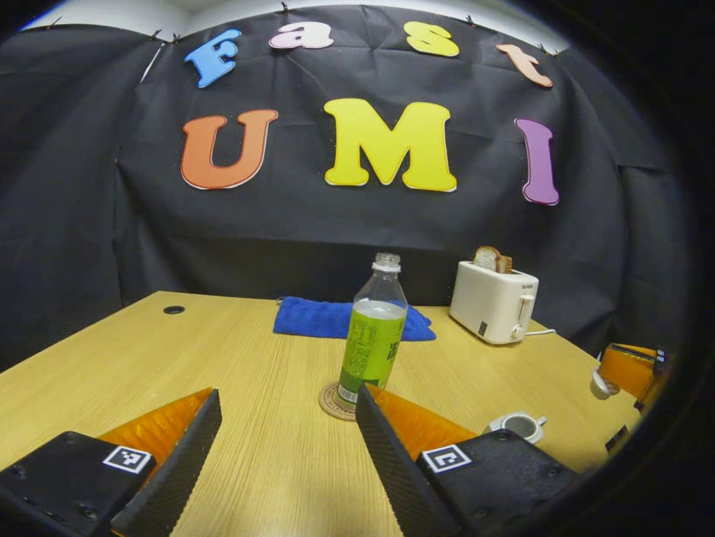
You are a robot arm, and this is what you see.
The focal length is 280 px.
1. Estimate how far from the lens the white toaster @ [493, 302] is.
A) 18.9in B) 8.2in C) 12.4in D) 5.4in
A
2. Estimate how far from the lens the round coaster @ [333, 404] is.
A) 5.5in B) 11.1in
B
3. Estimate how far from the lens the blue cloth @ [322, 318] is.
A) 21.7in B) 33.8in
A
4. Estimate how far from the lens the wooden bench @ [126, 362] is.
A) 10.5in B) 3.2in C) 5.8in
A
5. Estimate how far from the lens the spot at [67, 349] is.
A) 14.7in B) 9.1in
B
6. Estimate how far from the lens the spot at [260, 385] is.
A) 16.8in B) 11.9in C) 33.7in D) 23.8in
B
